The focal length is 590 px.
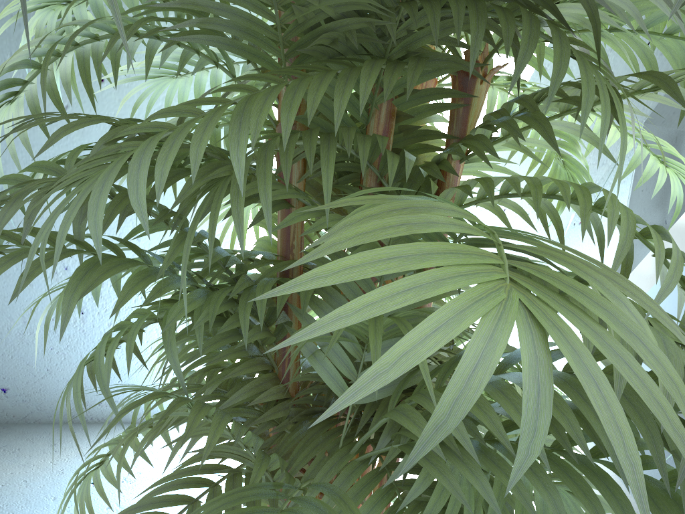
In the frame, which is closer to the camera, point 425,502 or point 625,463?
point 625,463

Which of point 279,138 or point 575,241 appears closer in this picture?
point 279,138

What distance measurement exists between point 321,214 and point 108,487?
1.78m

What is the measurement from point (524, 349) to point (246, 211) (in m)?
0.81

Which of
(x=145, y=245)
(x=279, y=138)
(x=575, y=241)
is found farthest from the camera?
(x=575, y=241)

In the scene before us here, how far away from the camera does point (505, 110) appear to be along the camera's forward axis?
0.53 metres

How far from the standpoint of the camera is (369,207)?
0.32 metres

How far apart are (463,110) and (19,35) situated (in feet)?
3.71

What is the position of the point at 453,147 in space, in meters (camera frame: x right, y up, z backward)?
(0.10, 0.10, -0.53)

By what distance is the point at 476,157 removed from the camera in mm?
631

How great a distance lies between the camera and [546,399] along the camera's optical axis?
0.19 metres

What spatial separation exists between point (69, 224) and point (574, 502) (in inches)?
18.1

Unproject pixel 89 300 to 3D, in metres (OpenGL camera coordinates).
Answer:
(-0.81, -0.14, -1.89)

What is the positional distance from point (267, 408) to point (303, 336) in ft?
1.46

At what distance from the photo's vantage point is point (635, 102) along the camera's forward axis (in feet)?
5.66

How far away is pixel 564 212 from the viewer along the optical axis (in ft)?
6.59

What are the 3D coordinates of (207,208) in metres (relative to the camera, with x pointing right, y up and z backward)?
(-0.13, 0.04, -0.55)

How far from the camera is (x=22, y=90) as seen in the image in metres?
0.59

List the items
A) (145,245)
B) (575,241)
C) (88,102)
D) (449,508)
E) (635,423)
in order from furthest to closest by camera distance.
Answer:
(575,241) > (145,245) > (88,102) > (449,508) > (635,423)

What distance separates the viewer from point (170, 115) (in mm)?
449

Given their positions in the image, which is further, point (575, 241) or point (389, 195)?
point (575, 241)

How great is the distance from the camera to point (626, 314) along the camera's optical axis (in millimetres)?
234

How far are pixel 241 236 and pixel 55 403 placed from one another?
217 cm
